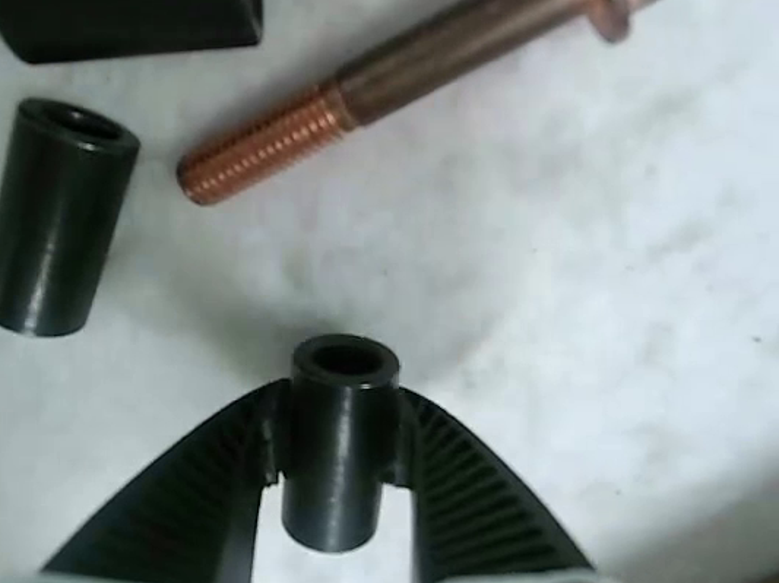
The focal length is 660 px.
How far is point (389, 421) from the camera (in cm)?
11.7
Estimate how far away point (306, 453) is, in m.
0.12
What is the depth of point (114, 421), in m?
0.14
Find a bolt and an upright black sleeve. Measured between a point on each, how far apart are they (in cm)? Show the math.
Bolt: at (443, 67), depth ≈ 10.3 cm
Upright black sleeve: at (341, 456), depth ≈ 11.5 cm
Offset across the image ≈ 6.6 cm
Depth offset = 11.5 − 10.3 = 1.2 cm
Total distance = √(offset across the image² + depth offset²) = √(6.6² + 1.2²) = 6.7 cm
